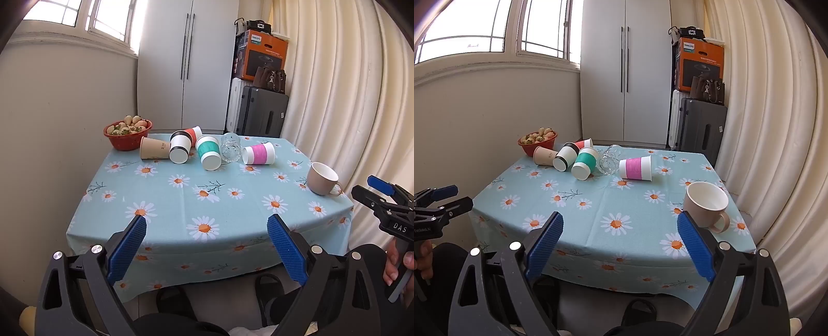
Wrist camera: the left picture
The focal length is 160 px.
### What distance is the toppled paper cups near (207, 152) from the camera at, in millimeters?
432 millimeters

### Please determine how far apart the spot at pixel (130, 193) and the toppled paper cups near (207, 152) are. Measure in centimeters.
22.5 centimeters

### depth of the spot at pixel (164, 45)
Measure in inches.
47.4 inches

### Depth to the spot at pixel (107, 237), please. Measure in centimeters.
23.8 centimeters

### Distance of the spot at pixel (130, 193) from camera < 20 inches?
yes

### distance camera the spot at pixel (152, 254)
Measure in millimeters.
268 millimeters

